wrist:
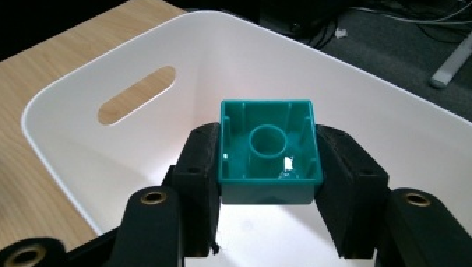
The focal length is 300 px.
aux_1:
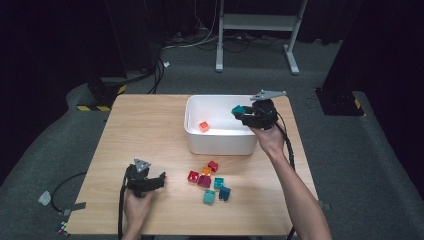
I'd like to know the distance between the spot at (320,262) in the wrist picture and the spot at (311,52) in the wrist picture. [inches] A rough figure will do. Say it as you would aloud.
Seven inches.
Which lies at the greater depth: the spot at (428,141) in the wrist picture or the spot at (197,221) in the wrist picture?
The spot at (428,141) in the wrist picture.
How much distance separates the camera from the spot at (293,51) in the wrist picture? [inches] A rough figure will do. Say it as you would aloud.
Nine inches.
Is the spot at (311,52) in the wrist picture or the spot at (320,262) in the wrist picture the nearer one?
The spot at (311,52) in the wrist picture.
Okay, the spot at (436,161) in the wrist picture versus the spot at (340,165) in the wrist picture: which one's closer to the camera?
The spot at (340,165) in the wrist picture.
